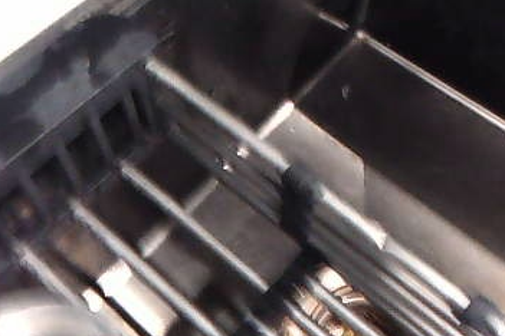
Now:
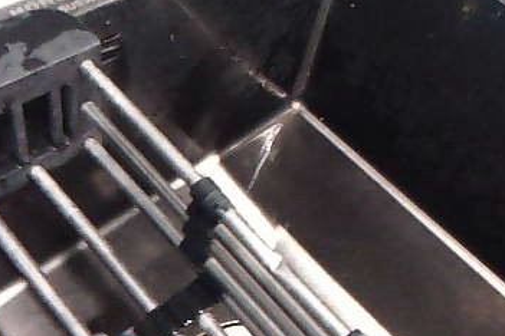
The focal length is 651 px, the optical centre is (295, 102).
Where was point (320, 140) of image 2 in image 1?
[390, 66]
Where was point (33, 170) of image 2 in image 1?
[123, 171]
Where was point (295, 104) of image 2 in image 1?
[359, 33]
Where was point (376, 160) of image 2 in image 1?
[452, 77]
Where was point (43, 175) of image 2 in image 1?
[133, 174]
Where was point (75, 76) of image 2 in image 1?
[143, 80]
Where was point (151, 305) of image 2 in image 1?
[261, 283]
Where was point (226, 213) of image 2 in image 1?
[322, 197]
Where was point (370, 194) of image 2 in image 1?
[451, 113]
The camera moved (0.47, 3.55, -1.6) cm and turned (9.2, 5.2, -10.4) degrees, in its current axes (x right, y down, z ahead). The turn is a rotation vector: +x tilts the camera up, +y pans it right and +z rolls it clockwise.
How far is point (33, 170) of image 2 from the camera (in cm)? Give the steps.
Match in image 1: (123, 171)
Lens distortion: small
With the camera's turn undone = (123, 171) rotated by (-9.2, -5.2, 10.4) degrees = (32, 243)
Disparity in y = 243 − 170 = 73 px
Pixels from centre = 243 − 102 = 141 px
Depth = (focal length × move down − pixels from centre × move ahead) ÷ disparity = (651 × 3.55 − 141 × (-1.6)) ÷ 73 = (2311.05 − (-225.6)) ÷ 73 = 2536.65 ÷ 73 = 34.7 cm
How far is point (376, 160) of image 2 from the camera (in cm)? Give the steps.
Match in image 1: (452, 77)
Lens distortion: small
With the camera's turn undone = (452, 77) rotated by (-9.2, -5.2, 10.4) degrees = (385, 204)
Disparity in y = 204 − 160 = 44 px
Pixels from centre = 204 − 102 = 102 px
Depth = (focal length × move down − pixels from centre × move ahead) ÷ disparity = (651 × 3.55 − 102 × (-1.6)) ÷ 44 = (2311.05 − (-163.2)) ÷ 44 = 2474.25 ÷ 44 = 56.2 cm
